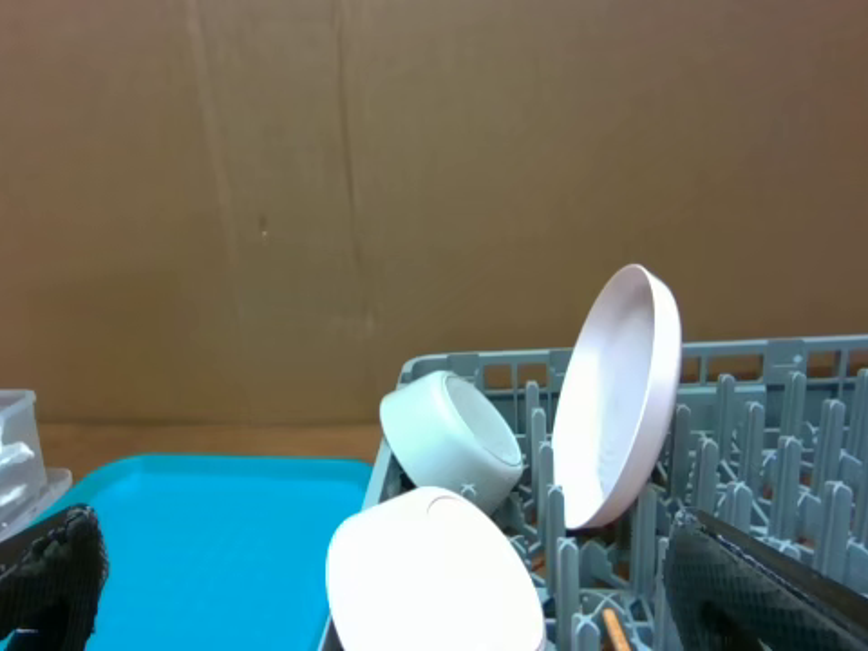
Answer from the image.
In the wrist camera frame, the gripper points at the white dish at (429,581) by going down.
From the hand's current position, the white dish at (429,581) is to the right.
